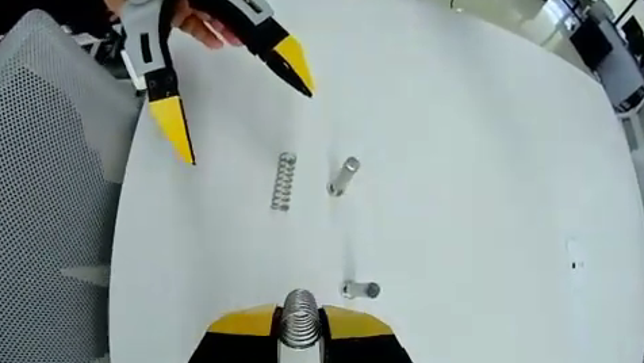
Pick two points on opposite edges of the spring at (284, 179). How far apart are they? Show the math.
True size ≈ 5.6 cm
Edge pixels: (280, 209), (288, 152)
Size in the image = √((288 − 280)² + (209 − 152)²) = 58 px
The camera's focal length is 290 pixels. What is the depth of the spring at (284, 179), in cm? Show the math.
Depth = focal length × true size ÷ size in the image = 290 × 5.6 ÷ 58 = 28.0 cm
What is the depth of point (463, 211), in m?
0.274
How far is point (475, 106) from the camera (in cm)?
33.6
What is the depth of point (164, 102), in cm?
16.3
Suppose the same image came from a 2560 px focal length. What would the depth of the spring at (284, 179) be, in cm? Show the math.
Depth = focal length × true size ÷ size in the image = 2560 × 5.6 ÷ 58 = 247.2 cm
